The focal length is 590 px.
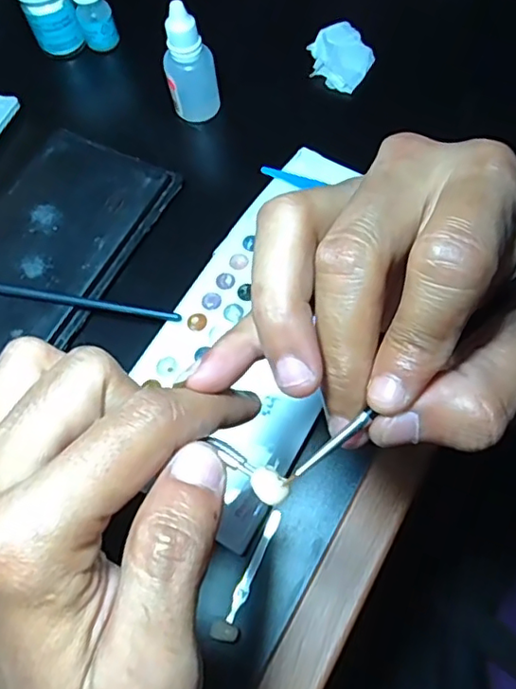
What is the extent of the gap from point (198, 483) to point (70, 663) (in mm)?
49

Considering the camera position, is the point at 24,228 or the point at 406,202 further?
the point at 24,228

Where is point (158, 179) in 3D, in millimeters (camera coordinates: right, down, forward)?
(-59, -100, 345)

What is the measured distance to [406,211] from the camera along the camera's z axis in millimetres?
167

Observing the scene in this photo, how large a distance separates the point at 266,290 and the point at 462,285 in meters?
0.05

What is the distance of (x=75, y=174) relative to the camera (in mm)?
351

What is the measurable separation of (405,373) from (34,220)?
25.9cm

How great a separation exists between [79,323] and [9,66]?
25.8 cm

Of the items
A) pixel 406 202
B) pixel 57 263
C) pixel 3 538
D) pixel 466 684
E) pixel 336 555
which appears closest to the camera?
pixel 3 538

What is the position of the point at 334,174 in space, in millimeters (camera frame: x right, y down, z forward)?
(48, -108, 355)

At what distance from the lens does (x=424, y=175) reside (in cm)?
17.1

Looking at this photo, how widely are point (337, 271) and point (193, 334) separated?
0.16 meters

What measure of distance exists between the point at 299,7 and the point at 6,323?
501 millimetres

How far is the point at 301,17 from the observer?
62.0cm

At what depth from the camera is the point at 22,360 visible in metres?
0.19

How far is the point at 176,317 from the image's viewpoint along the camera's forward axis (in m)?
0.31

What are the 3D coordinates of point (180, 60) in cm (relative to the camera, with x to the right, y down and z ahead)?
(-4.6, -17.2, 33.7)

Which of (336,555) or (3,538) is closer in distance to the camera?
(3,538)

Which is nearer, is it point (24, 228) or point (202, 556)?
point (202, 556)

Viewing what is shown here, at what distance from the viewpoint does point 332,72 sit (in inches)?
14.81

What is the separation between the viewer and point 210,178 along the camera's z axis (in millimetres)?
391

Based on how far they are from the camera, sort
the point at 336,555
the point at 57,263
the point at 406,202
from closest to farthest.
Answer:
the point at 406,202 → the point at 336,555 → the point at 57,263

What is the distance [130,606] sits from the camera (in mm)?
151
